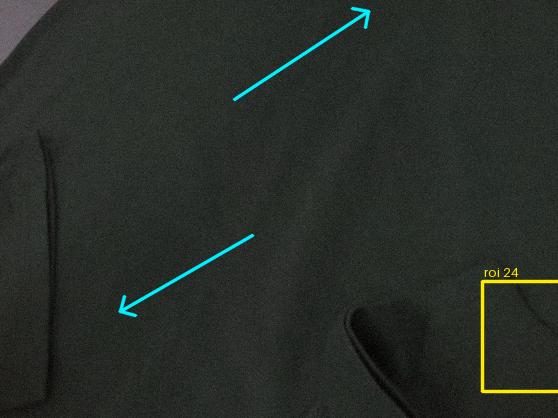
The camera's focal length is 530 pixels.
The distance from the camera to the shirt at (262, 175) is 12.4 in.
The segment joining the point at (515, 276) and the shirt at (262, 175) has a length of 5.8 in.
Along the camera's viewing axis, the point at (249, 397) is 9.8 in out.
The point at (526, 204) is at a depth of 10.6 in.
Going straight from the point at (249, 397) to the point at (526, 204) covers 6.6 in.
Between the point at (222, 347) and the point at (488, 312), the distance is 5.0 in.
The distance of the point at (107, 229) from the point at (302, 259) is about 4.8 in.
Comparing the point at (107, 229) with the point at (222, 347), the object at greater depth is the point at (107, 229).
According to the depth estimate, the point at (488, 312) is 9.6 in from the camera.
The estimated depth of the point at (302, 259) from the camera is 11.0 in.
